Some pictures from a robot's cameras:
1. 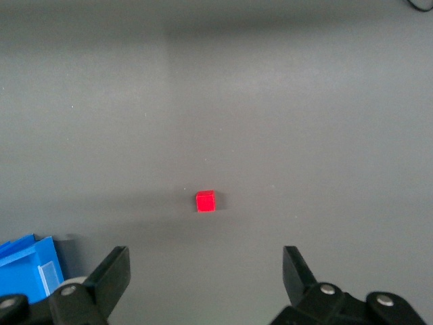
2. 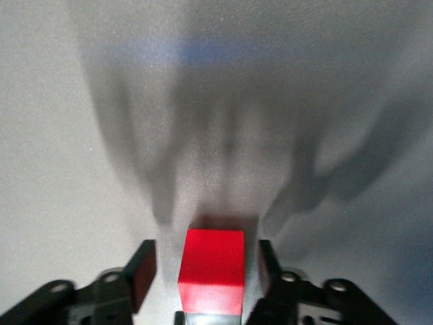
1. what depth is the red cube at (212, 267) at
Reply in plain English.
Relative to the camera, the red cube at (212, 267) sits at a depth of 5.2 in.
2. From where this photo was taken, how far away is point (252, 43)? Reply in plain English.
In this image, the depth of point (252, 43) is roughly 3.7 in.
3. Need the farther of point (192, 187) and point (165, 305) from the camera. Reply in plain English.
Of the two, point (192, 187) and point (165, 305), the farther is point (165, 305).
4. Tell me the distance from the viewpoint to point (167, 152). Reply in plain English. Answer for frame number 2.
The depth of point (167, 152) is 4.9 in.
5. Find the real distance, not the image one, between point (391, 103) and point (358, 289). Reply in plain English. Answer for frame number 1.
Point (358, 289) lies at a distance from point (391, 103) of about 16.5 in.
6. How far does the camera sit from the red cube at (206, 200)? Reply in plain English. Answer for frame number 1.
The camera sees the red cube at (206, 200) at a depth of 21.1 in.
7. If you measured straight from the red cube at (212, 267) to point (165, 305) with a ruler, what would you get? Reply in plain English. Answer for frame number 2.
The red cube at (212, 267) and point (165, 305) are 4.5 in apart.
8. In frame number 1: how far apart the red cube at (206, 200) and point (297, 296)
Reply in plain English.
distance from the red cube at (206, 200) to point (297, 296) is roughly 16.6 in
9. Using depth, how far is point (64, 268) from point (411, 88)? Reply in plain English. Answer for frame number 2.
The distance separating point (64, 268) and point (411, 88) is roughly 9.1 in.
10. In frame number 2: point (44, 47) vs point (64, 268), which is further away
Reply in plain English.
Between point (44, 47) and point (64, 268), the greater distance from the camera belongs to point (64, 268).
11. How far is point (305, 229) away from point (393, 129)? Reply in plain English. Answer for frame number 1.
The 3D distance between point (305, 229) and point (393, 129) comes to 10.9 in.
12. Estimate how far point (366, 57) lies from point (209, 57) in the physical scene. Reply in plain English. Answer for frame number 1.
Between point (209, 57) and point (366, 57), the distance is 12.2 in.
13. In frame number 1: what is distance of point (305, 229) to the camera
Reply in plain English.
Point (305, 229) appears at a camera distance of 22.7 in.
